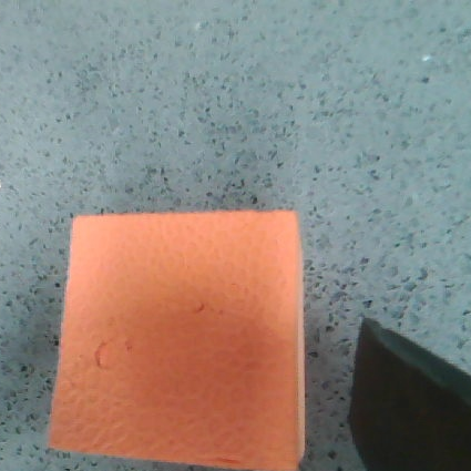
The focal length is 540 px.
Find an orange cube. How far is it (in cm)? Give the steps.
Pixel: (181, 368)
Endpoints: (177, 214), (177, 461)
Apparent size = 461 - 214 = 247 px
True size ≈ 5.9 cm
Depth = focal length * true size / apparent size = 540 * 5.9 / 247 = 12.9 cm
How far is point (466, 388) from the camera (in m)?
0.08
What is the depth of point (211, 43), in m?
0.22
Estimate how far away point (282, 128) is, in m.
0.20
